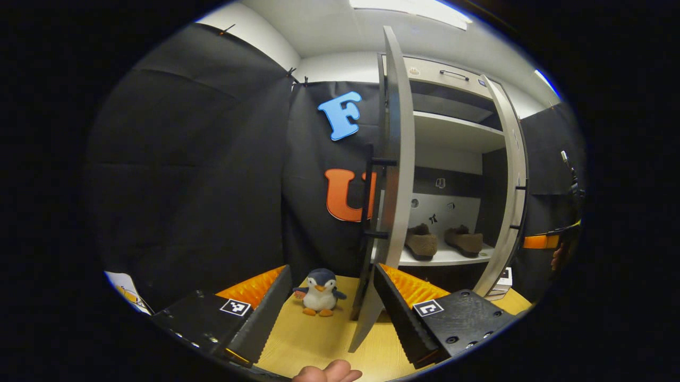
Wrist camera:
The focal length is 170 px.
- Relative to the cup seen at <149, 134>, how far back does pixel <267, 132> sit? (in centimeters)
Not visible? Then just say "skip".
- skip
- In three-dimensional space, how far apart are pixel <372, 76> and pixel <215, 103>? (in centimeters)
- 106.4 cm
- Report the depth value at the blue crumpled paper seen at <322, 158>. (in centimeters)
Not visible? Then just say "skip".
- skip
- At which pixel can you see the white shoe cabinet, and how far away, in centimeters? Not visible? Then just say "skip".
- <451, 125>, 37.4 cm
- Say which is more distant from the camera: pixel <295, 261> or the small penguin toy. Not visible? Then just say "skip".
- pixel <295, 261>
